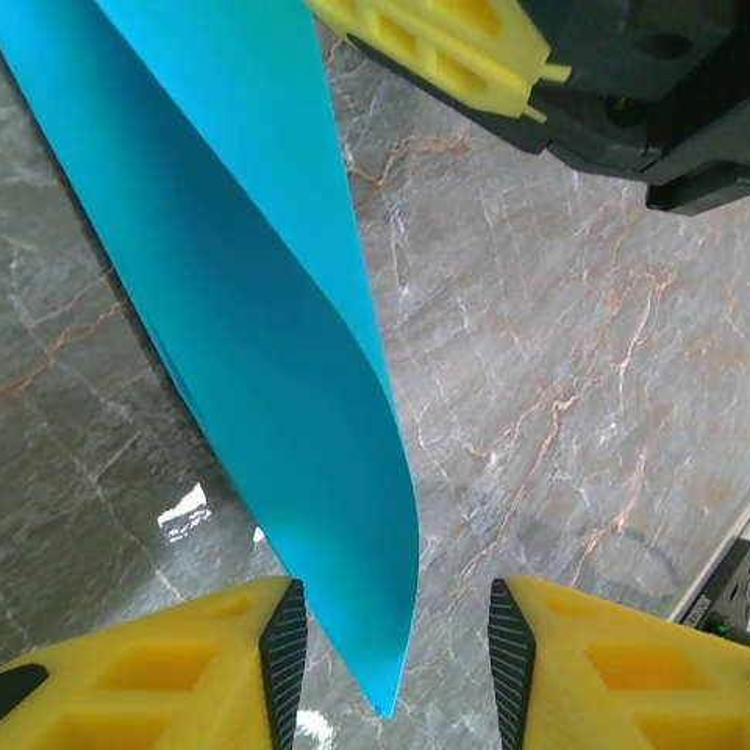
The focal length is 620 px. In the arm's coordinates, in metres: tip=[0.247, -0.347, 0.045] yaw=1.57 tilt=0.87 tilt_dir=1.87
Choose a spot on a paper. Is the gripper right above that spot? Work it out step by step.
Paper: at (235, 316)
Going straight down, the gripper lands at: (318, 564)
Gap right in the image ≈ -0.009 m
Gap up in the image ≈ 0.043 m
Image right, in the arm's axes = (cos(yaw), sin(yaw)) = (cos(1.57), sin(1.57)) = (0.001, 1.000)
Image up, in the arm's axes = (-sin(yaw), cos(yaw)) = (-1.000, 0.001)
Move = gap right × image right + gap up × image up = -0.009 × (0.001, 1.000) + 0.043 × (-1.000, 0.001) = (-0.043, -0.009) m
Target = tip + move = (0.247, -0.347) + (-0.043, -0.009) = (0.204, -0.356) m
Distance to move = √((-0.043)² + (-0.009)²) = 0.044 m
Lined up (within 0.02 m)? 0.044 ≥ 0.02, so no
